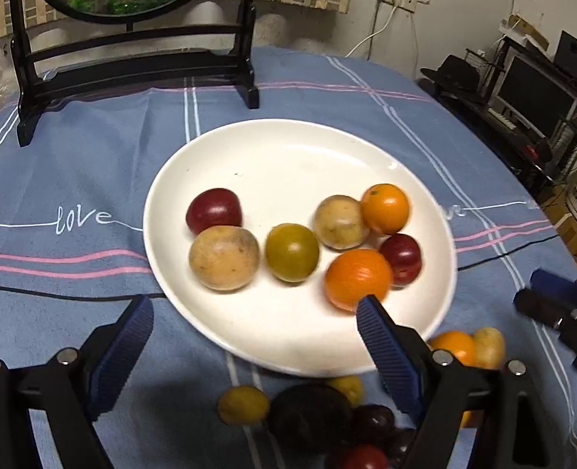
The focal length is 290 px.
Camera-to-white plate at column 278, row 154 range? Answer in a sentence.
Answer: Looking through the camera, the white plate at column 278, row 154 is about 293 millimeters away.
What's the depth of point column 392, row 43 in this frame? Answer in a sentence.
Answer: By my estimate, point column 392, row 43 is 1028 millimeters from the camera.
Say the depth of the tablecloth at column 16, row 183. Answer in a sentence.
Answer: By my estimate, the tablecloth at column 16, row 183 is 210 millimeters from the camera.
